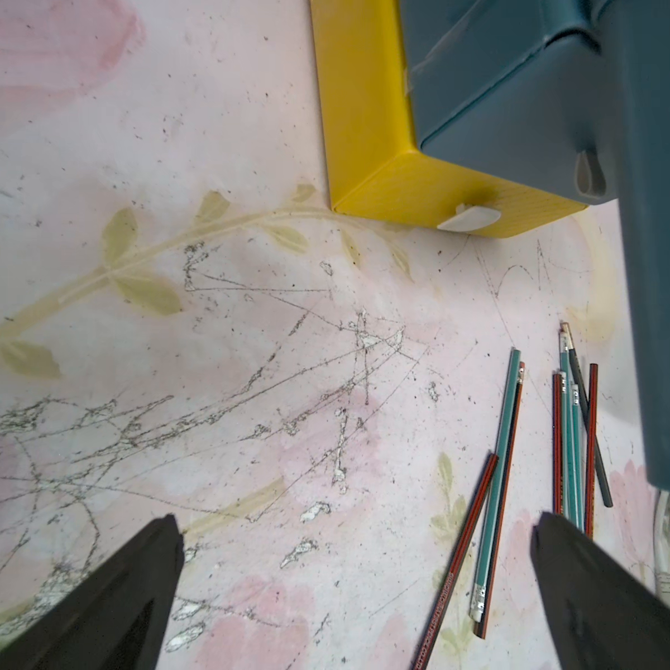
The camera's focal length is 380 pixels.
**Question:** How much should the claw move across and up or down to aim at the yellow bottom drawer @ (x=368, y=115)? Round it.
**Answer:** Right 0.01 m and up 0.09 m

